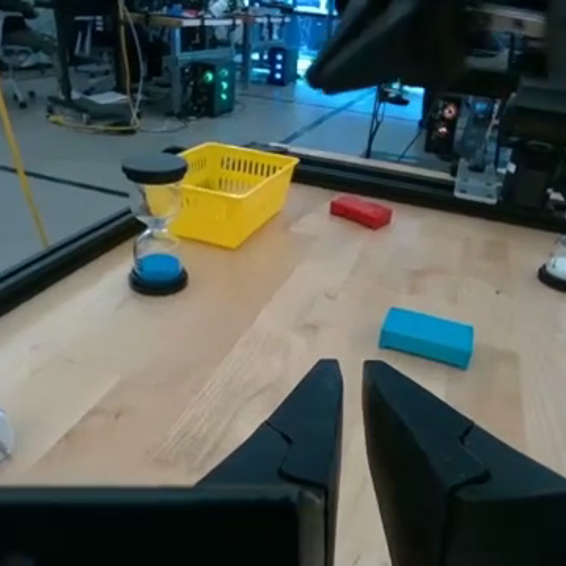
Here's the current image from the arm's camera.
1. Turning the picture 90 degrees clockwise into portrait, which half would hold the blue rectangle, the bottom or top?
Bottom.
2. Of two statements, 'the blue rectangle is left of the centre' and 'the blue rectangle is right of the centre', which is false, the first or the second?
The first.
